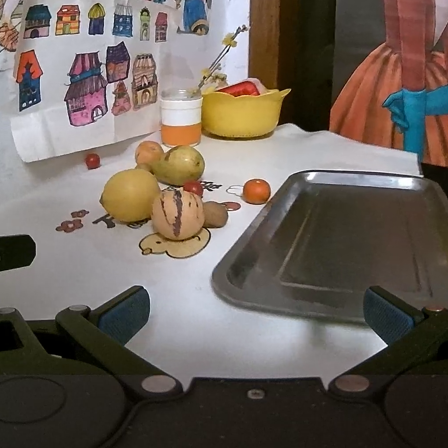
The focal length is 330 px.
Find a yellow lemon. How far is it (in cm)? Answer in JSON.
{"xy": [129, 195], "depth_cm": 30.7}
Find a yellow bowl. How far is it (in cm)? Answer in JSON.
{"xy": [241, 112], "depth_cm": 62.6}
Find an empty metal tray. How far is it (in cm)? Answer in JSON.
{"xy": [345, 240], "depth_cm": 30.3}
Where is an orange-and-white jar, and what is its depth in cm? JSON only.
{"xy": [181, 121], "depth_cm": 58.9}
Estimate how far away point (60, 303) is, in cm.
20.6
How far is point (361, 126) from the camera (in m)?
0.946
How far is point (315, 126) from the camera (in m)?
0.999
